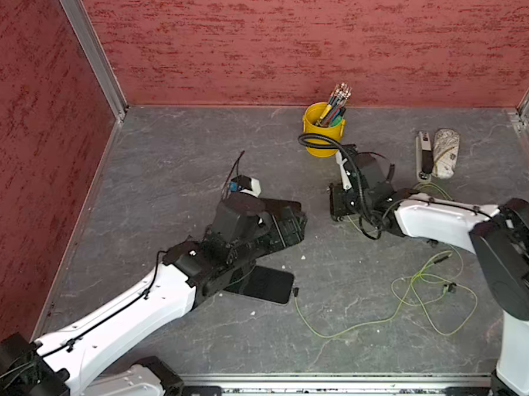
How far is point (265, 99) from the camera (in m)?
1.260
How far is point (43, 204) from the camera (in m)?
0.915
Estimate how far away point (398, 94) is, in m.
1.232
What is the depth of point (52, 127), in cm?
94.5
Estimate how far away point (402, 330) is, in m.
0.853
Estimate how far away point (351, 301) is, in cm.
88.5
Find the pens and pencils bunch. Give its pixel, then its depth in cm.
(333, 113), 104.9 cm
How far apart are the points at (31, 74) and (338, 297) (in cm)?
78.9
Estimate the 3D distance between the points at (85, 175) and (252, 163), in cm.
43.1
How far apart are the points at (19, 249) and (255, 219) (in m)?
0.539
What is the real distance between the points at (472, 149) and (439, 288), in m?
0.420
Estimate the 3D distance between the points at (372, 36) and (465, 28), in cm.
23.3
